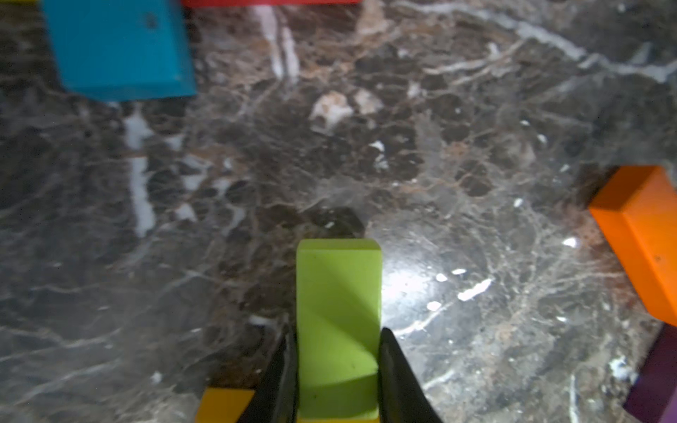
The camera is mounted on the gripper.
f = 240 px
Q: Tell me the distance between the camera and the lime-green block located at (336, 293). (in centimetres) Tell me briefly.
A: Roughly 8.2 centimetres.
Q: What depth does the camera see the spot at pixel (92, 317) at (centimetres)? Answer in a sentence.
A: It's about 8.4 centimetres away.
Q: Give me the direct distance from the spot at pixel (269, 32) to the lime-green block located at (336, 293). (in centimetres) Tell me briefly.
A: Somewhere around 8.8 centimetres.
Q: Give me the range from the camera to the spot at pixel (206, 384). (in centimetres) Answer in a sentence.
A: That's 9.6 centimetres.
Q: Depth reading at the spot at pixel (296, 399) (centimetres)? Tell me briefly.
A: Roughly 8.5 centimetres from the viewpoint.
